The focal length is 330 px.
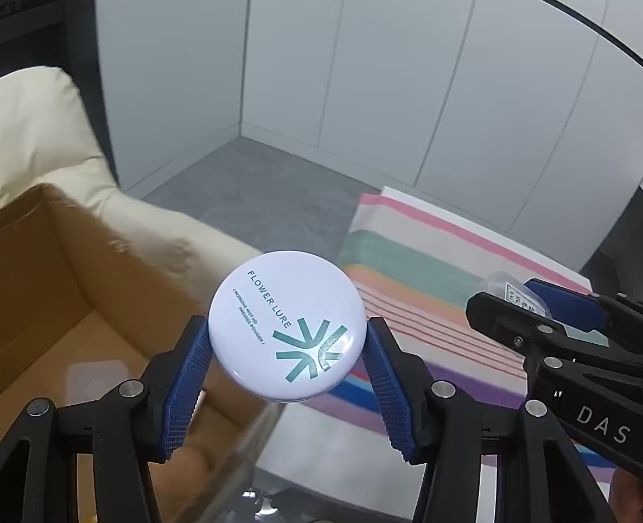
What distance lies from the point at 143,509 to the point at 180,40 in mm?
1274

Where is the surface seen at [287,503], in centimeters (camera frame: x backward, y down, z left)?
(-61.5, 55.6, 5.9)

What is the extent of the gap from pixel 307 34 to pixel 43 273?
1.27m

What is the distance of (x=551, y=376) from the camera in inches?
3.30

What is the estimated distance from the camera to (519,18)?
74.9 centimetres

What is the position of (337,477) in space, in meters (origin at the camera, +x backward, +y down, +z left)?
(-0.288, 0.219, -0.022)

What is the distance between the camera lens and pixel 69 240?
0.893 ft

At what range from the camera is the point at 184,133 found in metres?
1.20

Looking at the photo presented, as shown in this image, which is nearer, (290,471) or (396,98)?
(290,471)

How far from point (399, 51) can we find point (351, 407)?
3.872 feet

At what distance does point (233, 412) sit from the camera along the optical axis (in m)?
0.31

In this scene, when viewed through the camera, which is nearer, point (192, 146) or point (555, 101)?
point (555, 101)

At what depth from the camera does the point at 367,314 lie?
1.406 ft

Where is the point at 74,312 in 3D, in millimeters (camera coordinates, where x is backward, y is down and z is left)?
(-349, 74, 324)

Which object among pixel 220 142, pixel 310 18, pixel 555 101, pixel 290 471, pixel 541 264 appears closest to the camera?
pixel 290 471

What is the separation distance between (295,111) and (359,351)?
1449 millimetres

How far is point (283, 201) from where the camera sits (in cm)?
127.7

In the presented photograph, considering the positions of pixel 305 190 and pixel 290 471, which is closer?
pixel 290 471

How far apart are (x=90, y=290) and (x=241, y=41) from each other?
133.5cm

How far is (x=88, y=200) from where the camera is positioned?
37.8 cm

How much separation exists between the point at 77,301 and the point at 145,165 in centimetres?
90.3

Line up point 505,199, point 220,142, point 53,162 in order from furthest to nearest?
point 220,142 → point 505,199 → point 53,162

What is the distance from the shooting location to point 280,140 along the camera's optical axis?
1.51m
